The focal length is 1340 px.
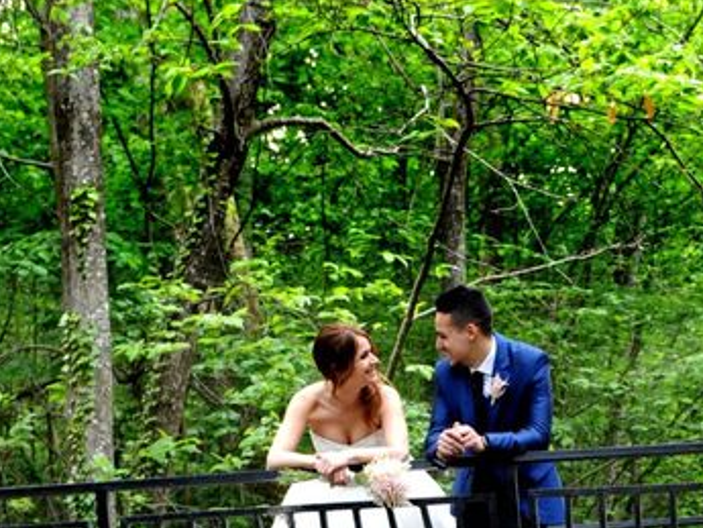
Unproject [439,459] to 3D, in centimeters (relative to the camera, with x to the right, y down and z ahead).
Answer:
(38, 85, 579)

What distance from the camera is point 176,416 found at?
37.3 feet

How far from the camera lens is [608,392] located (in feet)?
40.3

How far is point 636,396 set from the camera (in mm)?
12170

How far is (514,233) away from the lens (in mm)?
15357

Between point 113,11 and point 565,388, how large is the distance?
6170 mm

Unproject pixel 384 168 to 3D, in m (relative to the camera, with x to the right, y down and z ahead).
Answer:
(0.36, -1.05, 14.75)

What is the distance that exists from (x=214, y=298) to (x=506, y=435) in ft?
20.2

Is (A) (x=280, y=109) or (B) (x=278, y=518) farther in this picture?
(A) (x=280, y=109)

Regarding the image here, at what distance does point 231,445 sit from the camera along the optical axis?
12505 mm

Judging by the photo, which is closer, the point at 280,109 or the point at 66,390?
the point at 66,390

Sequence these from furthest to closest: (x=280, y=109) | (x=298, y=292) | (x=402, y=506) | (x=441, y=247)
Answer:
(x=280, y=109)
(x=441, y=247)
(x=298, y=292)
(x=402, y=506)

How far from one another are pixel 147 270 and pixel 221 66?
4784 mm

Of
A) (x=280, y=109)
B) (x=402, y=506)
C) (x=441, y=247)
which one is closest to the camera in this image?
(x=402, y=506)

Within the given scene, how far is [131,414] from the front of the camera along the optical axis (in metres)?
13.5

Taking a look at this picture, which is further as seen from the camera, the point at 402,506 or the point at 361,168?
the point at 361,168

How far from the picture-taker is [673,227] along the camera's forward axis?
46.2 feet

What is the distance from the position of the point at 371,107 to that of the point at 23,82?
368 cm

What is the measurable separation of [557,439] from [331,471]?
22.0ft

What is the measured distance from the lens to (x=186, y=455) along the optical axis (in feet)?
37.1

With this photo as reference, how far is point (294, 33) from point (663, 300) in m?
4.42

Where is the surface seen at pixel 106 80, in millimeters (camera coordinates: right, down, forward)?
(-2619, -1970, 14728)

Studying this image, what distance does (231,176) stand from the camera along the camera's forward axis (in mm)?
11798
